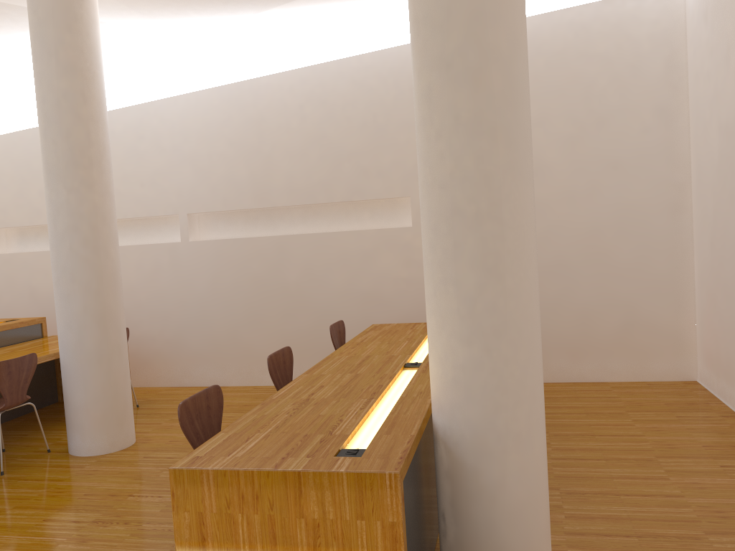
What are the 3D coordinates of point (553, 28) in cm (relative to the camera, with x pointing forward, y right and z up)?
(514, 150, 200)

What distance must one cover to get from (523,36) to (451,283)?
0.91 meters

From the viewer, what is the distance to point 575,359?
5.29 metres

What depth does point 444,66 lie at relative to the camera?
221cm

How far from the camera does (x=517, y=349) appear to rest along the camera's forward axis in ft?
7.37

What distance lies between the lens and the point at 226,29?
223 inches

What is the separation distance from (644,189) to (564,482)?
9.20 ft

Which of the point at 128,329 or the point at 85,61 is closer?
the point at 85,61

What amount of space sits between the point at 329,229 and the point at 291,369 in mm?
2299

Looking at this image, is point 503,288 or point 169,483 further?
point 169,483

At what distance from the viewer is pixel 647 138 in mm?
5051

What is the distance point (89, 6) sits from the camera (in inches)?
163

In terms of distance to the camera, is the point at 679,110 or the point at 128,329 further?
the point at 128,329

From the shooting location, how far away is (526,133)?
2269 millimetres

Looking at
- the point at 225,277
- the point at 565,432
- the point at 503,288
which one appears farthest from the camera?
the point at 225,277

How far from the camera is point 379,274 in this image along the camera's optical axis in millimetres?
5601

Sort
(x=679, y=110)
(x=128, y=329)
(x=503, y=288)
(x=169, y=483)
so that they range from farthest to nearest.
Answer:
(x=128, y=329)
(x=679, y=110)
(x=169, y=483)
(x=503, y=288)

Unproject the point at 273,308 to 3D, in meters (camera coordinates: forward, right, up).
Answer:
(5.84, -0.86, -0.30)

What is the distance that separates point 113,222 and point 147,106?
2125 mm

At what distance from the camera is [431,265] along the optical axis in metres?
2.33

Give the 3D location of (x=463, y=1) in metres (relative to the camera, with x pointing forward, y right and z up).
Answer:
(2.17, 0.33, 0.93)

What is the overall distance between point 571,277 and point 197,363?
3487 millimetres

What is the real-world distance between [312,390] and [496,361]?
1069mm
